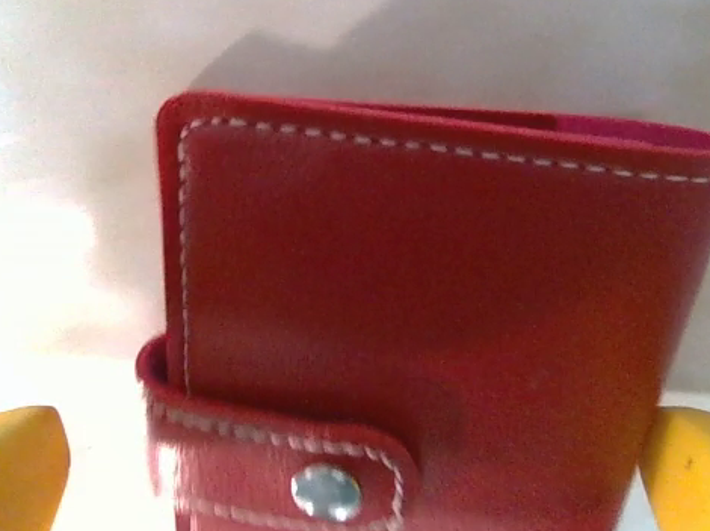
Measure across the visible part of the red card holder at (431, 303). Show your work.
Actual size ≈ 6.6 cm
Edges: (167, 328), (669, 360)
Size in the image = √((669 - 167)² + (360 - 328)²) = 503 px
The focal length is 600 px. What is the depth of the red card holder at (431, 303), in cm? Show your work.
Distance from the camera = focal length × actual size / size in the image = 600 × 6.6 / 503 = 7.9 cm
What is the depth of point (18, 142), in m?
0.092
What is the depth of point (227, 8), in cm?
8.3
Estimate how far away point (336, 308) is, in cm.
7.4
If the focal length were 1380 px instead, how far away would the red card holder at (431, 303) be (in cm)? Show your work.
Distance from the camera = focal length × actual size / size in the image = 1380 × 6.6 / 503 = 18.1 cm
